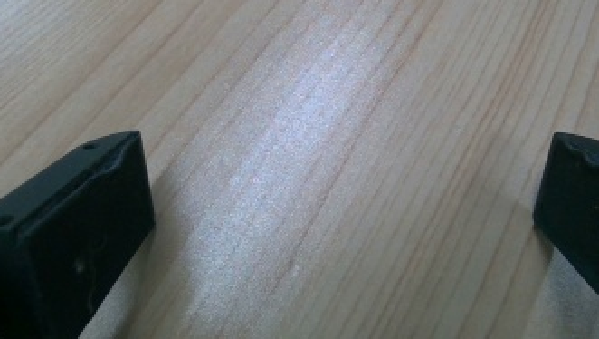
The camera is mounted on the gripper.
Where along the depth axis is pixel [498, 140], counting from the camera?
0.103 m
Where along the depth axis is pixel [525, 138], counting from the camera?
0.103 m
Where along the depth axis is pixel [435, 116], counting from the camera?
0.106 m
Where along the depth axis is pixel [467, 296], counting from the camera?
0.090 m
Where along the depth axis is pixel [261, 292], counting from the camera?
0.092 m
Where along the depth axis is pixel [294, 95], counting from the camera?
0.109 m
